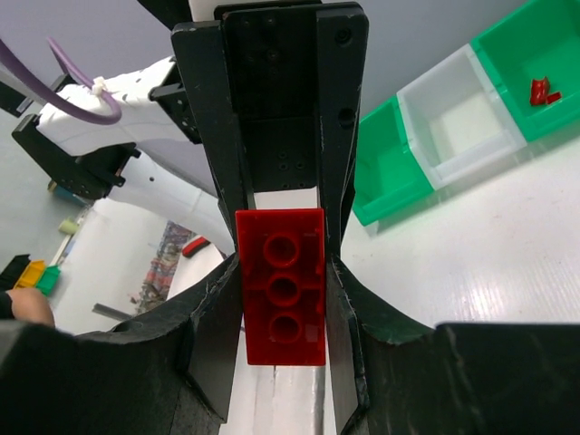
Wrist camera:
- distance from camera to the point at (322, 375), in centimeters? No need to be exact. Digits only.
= 50
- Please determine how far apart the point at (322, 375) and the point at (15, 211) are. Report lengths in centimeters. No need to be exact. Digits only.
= 236
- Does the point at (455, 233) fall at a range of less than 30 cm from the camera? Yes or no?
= No.
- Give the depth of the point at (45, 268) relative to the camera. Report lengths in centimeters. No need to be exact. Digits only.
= 191
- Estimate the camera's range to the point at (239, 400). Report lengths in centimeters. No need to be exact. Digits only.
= 60
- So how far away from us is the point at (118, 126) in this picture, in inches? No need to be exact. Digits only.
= 14
